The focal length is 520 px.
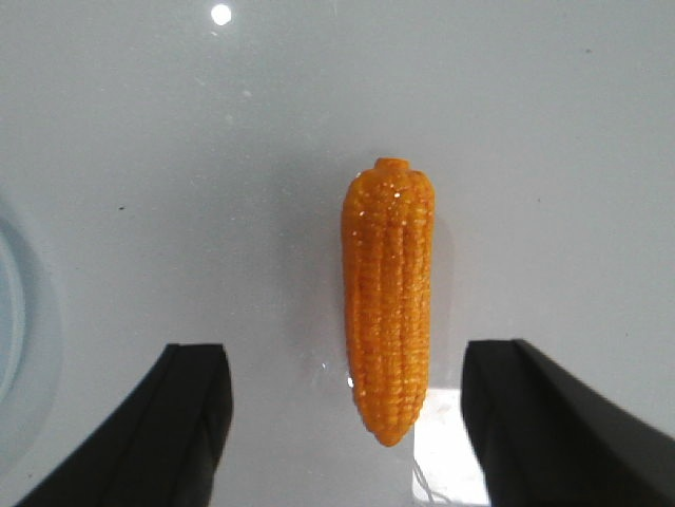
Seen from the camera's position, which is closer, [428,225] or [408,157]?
[428,225]

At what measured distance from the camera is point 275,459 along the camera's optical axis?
28.6 cm

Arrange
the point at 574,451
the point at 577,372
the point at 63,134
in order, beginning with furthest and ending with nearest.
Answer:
the point at 63,134
the point at 577,372
the point at 574,451

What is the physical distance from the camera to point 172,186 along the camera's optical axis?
298 millimetres

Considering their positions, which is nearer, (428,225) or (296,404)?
(428,225)

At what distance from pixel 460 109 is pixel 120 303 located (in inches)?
8.66

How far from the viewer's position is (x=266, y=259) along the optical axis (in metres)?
0.292

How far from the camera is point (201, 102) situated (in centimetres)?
30.0

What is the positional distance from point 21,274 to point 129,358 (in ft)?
0.262

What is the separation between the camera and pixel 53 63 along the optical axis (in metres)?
0.308

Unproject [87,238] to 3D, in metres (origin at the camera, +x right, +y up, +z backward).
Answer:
(-0.142, 0.002, -0.300)

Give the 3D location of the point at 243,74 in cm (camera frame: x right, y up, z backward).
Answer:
(-5.2, 9.6, -30.0)

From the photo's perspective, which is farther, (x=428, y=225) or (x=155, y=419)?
(x=428, y=225)

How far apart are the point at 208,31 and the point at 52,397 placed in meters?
0.227

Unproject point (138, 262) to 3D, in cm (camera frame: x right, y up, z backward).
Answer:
(-11.1, -1.2, -29.7)

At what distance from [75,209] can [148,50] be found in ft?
0.333

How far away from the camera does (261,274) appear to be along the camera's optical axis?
11.50 inches

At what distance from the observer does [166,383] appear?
9.7 centimetres

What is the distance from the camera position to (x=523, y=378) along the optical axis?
0.098 metres

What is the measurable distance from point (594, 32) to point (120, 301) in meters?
0.303

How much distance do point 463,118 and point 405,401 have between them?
15.5 cm

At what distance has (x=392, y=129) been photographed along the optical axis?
29.2cm

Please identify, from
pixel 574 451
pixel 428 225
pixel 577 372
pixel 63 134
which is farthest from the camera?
pixel 63 134
